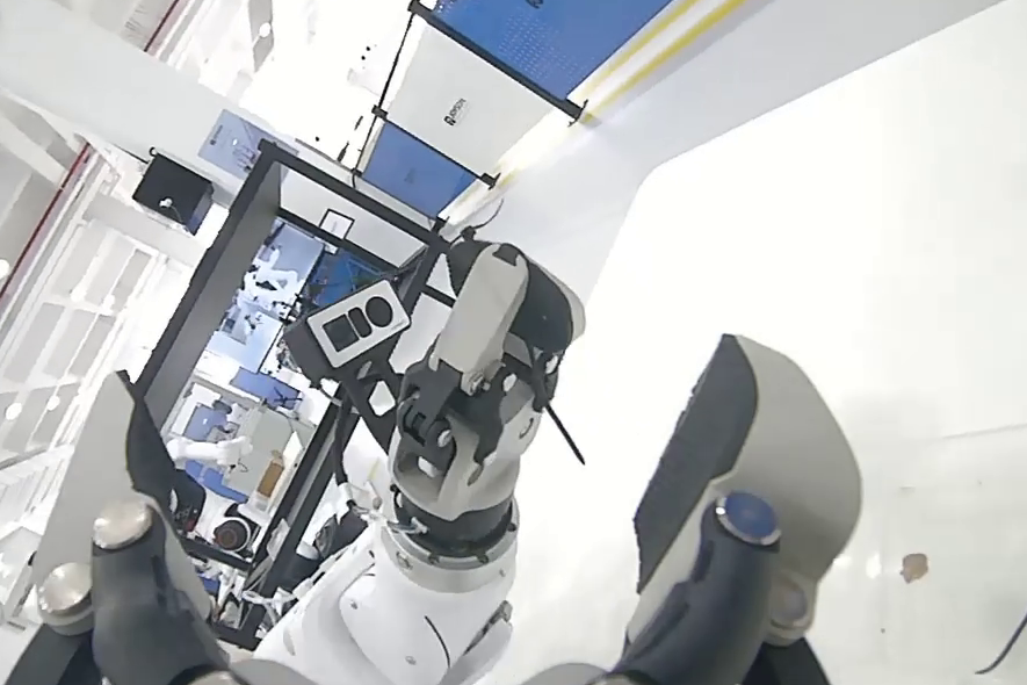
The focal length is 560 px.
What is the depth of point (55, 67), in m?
2.48
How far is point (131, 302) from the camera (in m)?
4.71
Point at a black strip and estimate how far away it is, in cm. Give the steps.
Position in the image: (571, 109)
Edges: (410, 3), (579, 116)
Span in the image = sqrt((579 - 410)**2 + (116 - 3)**2) = 203 px
Physical span ~ 105.3 cm
Distance = focal length * physical span / span in the image = 560 * 105.3 / 203 = 290.5 cm
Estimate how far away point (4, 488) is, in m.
4.08
